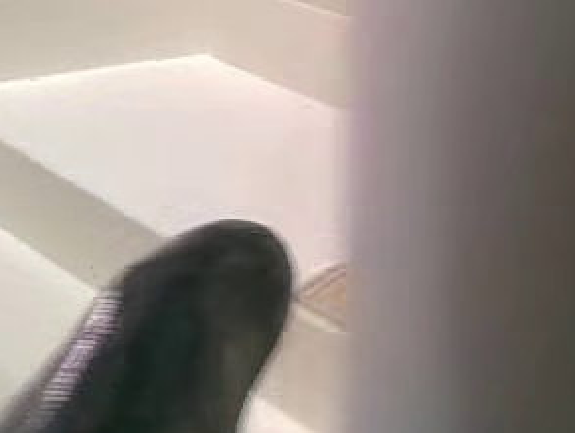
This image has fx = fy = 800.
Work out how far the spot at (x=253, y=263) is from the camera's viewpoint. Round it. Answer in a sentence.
In this image, the depth of the spot at (x=253, y=263) is roughly 9 cm.

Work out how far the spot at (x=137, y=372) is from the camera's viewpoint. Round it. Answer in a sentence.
In this image, the depth of the spot at (x=137, y=372) is roughly 7 cm.

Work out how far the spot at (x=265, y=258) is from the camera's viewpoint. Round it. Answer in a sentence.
In this image, the depth of the spot at (x=265, y=258) is roughly 9 cm.

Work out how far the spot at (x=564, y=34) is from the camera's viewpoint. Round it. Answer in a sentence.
In this image, the depth of the spot at (x=564, y=34) is roughly 6 cm.

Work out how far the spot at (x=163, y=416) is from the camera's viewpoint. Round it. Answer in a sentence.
In this image, the depth of the spot at (x=163, y=416) is roughly 7 cm.

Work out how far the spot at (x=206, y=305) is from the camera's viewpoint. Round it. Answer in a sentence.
In this image, the depth of the spot at (x=206, y=305) is roughly 7 cm.

